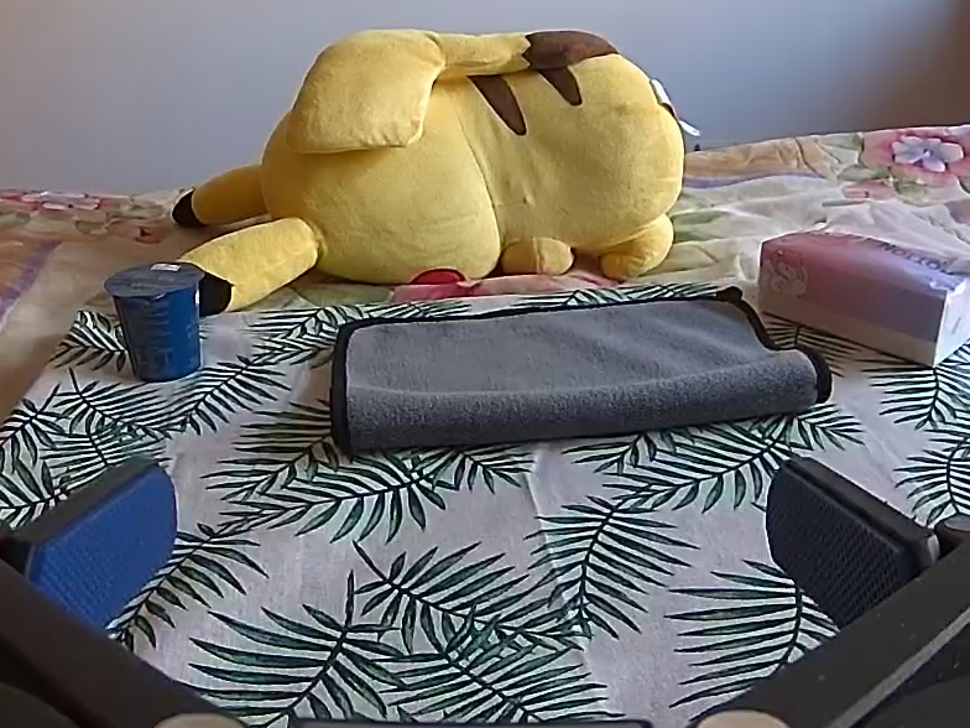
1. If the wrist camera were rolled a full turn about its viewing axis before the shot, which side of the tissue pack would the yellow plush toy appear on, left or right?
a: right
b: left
b: left
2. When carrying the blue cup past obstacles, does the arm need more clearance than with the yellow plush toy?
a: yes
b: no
b: no
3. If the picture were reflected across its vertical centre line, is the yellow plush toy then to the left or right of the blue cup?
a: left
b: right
a: left
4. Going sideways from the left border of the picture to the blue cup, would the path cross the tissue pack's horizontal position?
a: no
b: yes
a: no
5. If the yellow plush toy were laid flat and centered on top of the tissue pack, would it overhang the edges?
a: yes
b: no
a: yes
